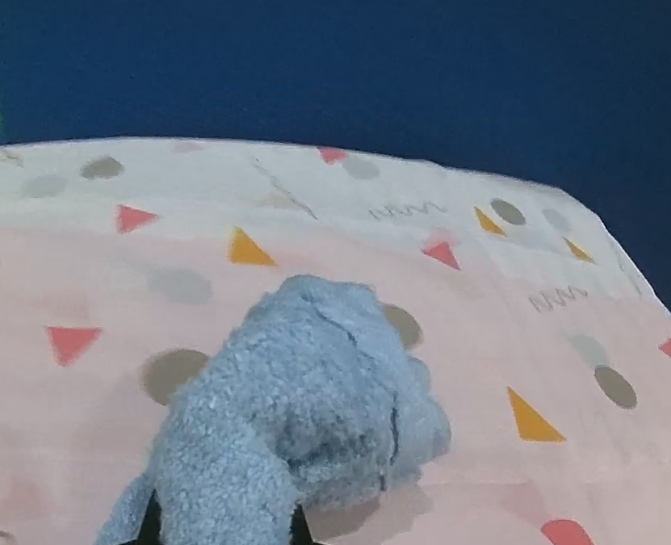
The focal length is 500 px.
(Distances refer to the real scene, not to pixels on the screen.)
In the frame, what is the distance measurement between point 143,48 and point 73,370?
0.278 metres

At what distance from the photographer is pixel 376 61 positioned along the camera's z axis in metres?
0.374

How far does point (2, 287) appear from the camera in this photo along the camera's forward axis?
191 mm

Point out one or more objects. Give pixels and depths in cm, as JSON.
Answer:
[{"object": "fuzzy light-blue sock", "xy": [280, 429], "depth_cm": 9.3}]

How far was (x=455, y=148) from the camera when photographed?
423mm

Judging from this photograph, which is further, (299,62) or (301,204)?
(299,62)

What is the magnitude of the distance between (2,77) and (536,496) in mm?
446

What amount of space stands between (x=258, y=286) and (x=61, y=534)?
13.1 cm

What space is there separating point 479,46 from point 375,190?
0.187 m

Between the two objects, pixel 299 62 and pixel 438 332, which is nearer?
pixel 438 332

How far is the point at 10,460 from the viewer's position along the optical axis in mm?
125

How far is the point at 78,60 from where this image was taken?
1.075 ft

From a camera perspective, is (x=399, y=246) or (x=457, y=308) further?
(x=399, y=246)

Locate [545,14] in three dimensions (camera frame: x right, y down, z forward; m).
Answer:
(0.193, -0.229, 0.366)

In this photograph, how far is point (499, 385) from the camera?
0.190 m

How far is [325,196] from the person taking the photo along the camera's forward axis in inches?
11.46

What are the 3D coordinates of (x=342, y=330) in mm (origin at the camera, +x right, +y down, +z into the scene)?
(2, 12, 107)

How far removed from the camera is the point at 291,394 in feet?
0.311
